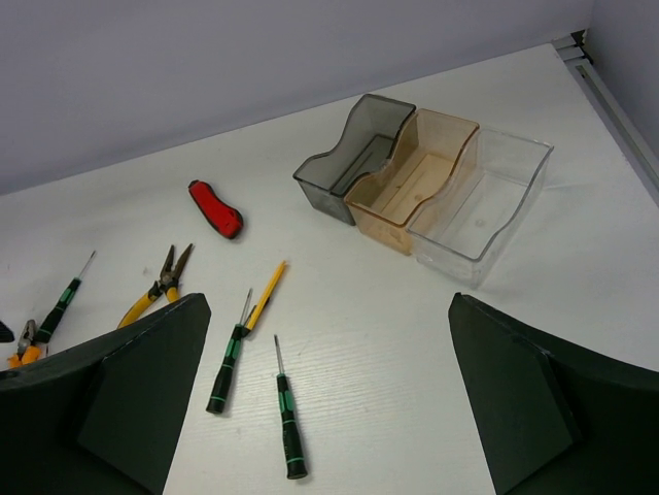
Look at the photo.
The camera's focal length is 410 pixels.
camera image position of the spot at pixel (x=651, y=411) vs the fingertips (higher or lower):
lower
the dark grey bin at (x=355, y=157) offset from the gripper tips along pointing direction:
38.0 cm
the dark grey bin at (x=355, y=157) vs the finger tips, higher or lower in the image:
higher
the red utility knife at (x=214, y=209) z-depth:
56.1 cm
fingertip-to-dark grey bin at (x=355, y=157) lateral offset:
right 3.9 cm
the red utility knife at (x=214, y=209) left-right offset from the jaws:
left 15.6 cm
